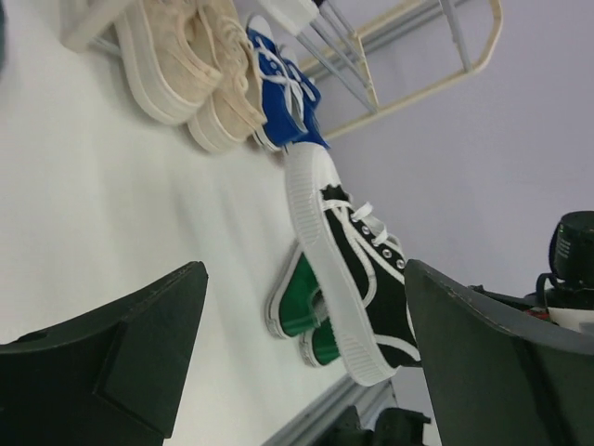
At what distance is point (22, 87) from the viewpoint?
0.33 m

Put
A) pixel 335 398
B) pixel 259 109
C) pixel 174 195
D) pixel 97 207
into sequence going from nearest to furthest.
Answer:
pixel 97 207 → pixel 174 195 → pixel 259 109 → pixel 335 398

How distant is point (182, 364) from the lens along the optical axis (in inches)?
4.74

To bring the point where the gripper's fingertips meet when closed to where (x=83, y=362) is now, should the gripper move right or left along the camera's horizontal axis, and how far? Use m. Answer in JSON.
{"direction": "left", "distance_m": 0.042}

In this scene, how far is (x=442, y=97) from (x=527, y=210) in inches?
11.53

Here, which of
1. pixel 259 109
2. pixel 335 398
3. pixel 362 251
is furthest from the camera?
pixel 335 398

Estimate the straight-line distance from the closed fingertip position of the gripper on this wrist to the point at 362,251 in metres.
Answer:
0.19

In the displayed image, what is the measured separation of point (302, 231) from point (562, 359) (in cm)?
28.3

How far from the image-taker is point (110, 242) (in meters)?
0.36

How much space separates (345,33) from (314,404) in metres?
0.69

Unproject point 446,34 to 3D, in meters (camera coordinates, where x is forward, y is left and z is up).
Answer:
(0.773, -0.313, 0.406)

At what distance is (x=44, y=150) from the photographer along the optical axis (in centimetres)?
32.7

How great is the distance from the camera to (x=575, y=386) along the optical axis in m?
0.05

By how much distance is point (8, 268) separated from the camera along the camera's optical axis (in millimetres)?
278

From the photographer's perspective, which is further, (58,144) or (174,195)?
(174,195)

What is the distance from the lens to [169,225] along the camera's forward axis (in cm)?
42.5

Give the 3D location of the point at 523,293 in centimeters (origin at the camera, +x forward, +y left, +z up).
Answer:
(70.1, -43.4, -13.5)

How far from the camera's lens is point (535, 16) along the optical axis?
695 millimetres

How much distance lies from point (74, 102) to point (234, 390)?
36.5 cm

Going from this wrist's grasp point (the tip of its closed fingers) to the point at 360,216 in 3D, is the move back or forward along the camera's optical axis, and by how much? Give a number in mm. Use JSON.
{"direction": "forward", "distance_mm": 186}

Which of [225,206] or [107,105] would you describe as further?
[225,206]

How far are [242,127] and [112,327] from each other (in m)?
0.42

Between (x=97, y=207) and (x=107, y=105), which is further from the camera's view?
(x=107, y=105)

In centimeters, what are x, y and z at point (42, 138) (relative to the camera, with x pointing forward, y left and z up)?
(32.9, 23.8, 7.8)

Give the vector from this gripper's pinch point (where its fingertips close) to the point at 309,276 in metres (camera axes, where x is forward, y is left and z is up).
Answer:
(0.425, -0.012, -0.064)

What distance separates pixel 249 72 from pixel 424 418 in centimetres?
54.5

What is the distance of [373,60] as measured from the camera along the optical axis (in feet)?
2.79
